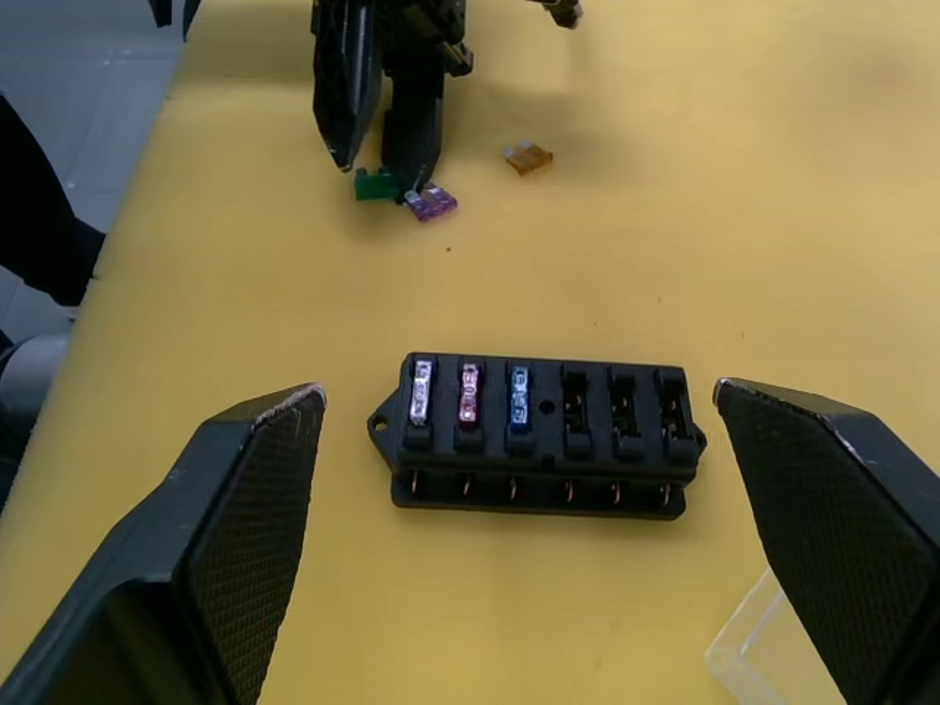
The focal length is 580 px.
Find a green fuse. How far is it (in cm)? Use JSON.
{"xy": [373, 187], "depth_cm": 25.0}
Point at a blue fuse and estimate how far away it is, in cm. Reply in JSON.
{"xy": [520, 373], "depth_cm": 18.4}
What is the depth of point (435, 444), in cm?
17.4
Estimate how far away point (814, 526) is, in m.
0.075
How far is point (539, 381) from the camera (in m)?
0.187
